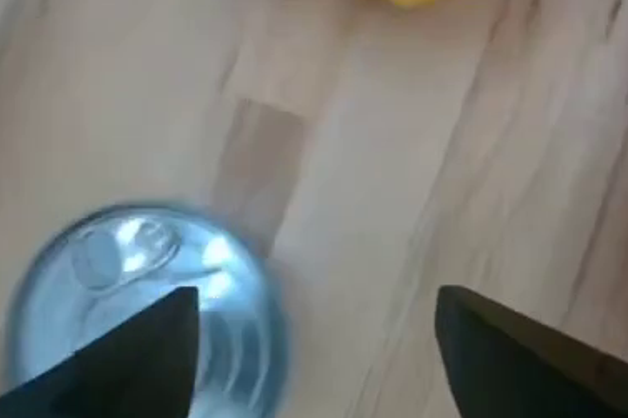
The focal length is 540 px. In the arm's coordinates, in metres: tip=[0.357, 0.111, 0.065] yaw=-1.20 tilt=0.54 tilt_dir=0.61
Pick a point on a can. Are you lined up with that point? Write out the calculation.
Can: pixel (107, 302)
Where the gripper would land: (340, 310)
Error right in the image: about -0.073 m
Error up in the image: about 0.003 m
Image right, in the arm's axes = (cos(yaw), sin(yaw)) = (cos(-1.20), sin(-1.20)) = (0.362, -0.932)
Image up, in the arm's axes = (-sin(yaw), cos(yaw)) = (0.932, 0.362)
Move = error right * image right + error up * image up = -0.073 * (0.362, -0.932) + 0.003 * (0.932, 0.362) = (-0.024, 0.069) m
New position = tip + move = (0.357, 0.111) + (-0.024, 0.069) = (0.333, 0.180) m
Distance to move = sqrt((-0.024)^2 + 0.069^2) = 0.073 m
Lined up (within 0.02 m)? 0.073 >= 0.02, so no
